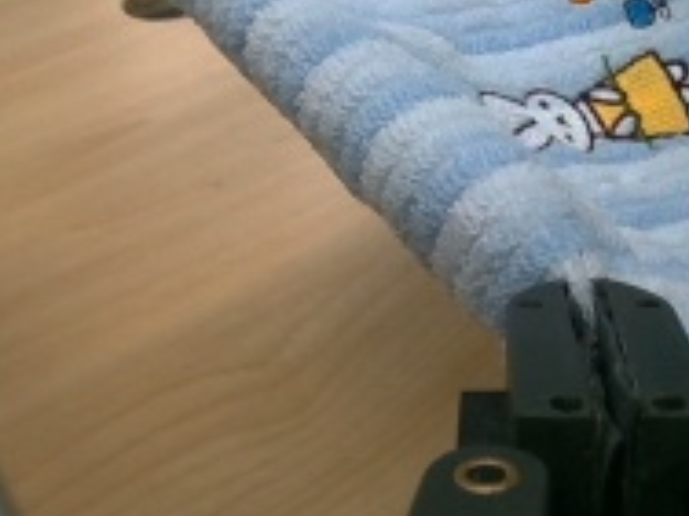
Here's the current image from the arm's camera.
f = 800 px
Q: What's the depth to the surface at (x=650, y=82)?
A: Roughly 7.2 inches from the viewpoint.
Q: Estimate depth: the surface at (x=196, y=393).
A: Roughly 10.7 inches from the viewpoint.
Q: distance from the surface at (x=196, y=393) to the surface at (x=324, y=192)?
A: About 4.2 inches.
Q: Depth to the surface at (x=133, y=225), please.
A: 13.3 inches, roughly.
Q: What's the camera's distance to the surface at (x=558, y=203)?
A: It's about 5.1 inches away.
